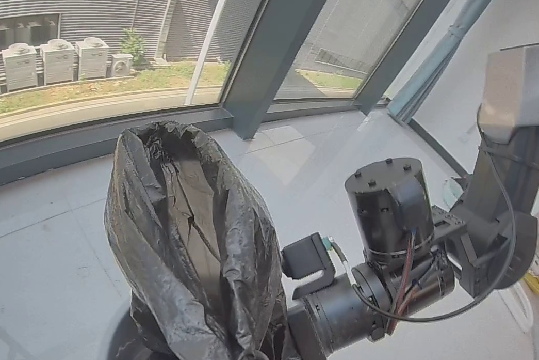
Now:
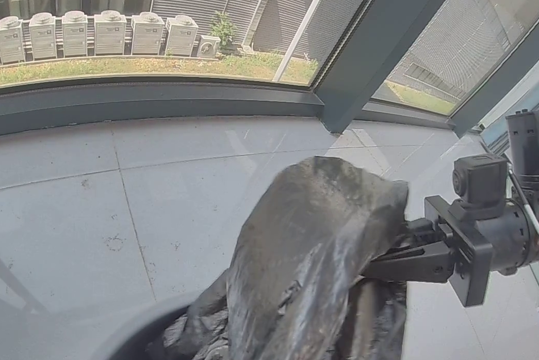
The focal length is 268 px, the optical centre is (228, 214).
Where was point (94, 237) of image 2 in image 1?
[65, 270]
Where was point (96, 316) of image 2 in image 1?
[84, 331]
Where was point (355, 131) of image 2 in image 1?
[265, 132]
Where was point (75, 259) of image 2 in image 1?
[54, 291]
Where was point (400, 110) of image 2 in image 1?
[303, 104]
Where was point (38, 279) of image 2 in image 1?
[29, 314]
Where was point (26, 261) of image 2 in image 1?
[14, 302]
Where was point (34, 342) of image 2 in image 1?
out of view
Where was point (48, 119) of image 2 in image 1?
out of view
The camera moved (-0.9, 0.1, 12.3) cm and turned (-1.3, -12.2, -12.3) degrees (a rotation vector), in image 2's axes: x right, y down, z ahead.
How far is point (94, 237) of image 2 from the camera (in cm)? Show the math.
Same point in image 1: (65, 270)
Lens distortion: too large to triangulate
Depth by eye ≈ 41.5 cm
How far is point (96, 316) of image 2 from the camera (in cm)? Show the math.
Same point in image 1: (84, 331)
Lens distortion: too large to triangulate
Depth by eye ≈ 35.5 cm
